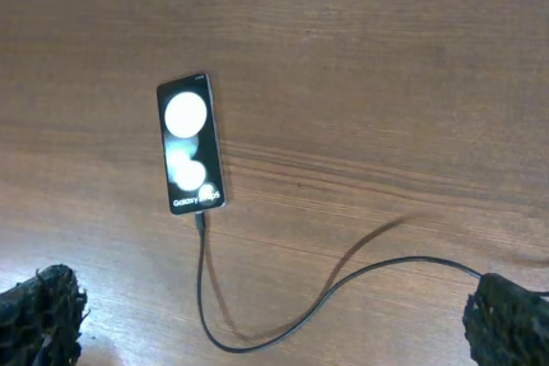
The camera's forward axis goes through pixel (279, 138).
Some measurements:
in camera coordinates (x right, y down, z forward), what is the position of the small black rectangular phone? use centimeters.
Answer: (-9.6, 6.0, 48.2)
